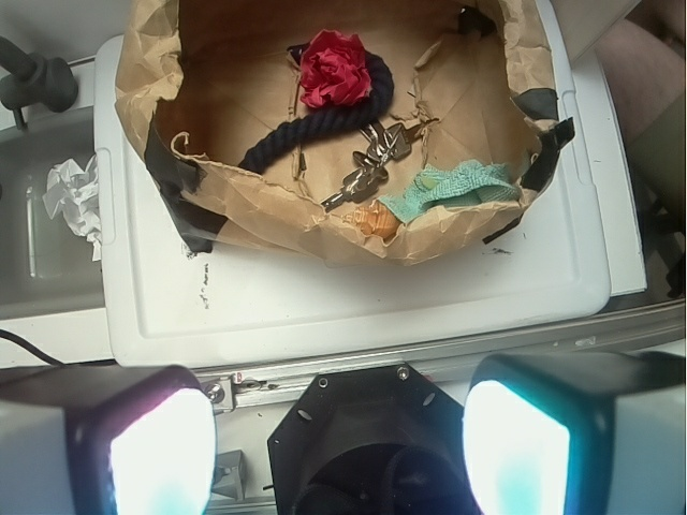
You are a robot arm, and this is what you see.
[request] the white counter near (321, 310) vs the crumpled brown paper bag near (268, 221), which is further away
[reply] white counter
[request] Check whether the distance from the camera to the crumpled white paper near (72, 195) is below 47 cm. Answer yes or no.
[reply] yes
[request] Let me know whether point (575, 104) is farther from the camera than 40 cm. Answer yes or no.
[reply] no
[request] I'd like to know the distance between point (85, 244) and the crumpled white paper near (72, 195). Give it in cm. A rough figure will do. Digits only.
[reply] 5
[request] Let me check the distance from the white counter near (321, 310) to the crumpled brown paper bag near (268, 221). Give it in cm. A rough figure will do. Digits only.
[reply] 13
[request] What's the camera depth reading for point (254, 384) in cm? A rough figure will do. Digits only.
[reply] 29
[request] Please report the distance between the lens and point (176, 292). Give it in cm. A rough figure will do. Digits only.
[reply] 29
[request] 40 cm — is point (345, 108) closer than that to the camera? Answer yes or no.
[reply] yes
